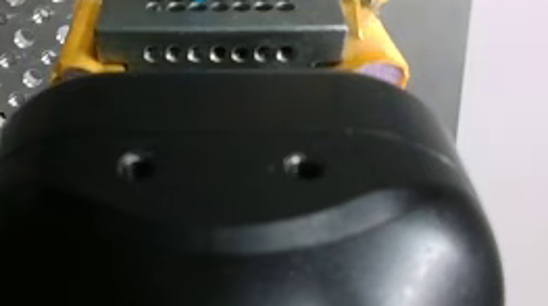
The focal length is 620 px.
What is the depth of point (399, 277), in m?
0.068
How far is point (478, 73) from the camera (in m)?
0.381
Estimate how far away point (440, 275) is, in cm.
7.0
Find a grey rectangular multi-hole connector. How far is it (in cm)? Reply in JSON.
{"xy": [267, 23], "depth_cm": 12.1}
